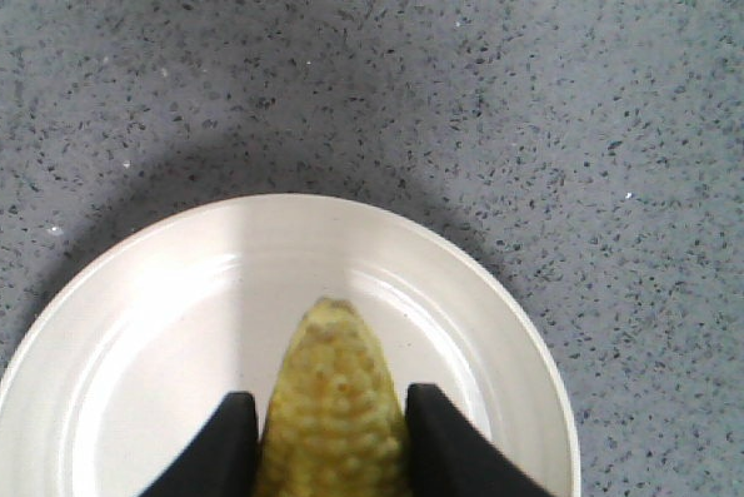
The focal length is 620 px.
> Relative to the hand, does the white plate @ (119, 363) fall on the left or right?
left
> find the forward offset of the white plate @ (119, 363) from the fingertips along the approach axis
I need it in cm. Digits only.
9.0
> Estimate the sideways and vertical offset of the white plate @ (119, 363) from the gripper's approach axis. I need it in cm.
7.2 to the left, then 3.9 down
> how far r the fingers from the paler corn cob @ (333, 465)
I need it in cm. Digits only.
2.3
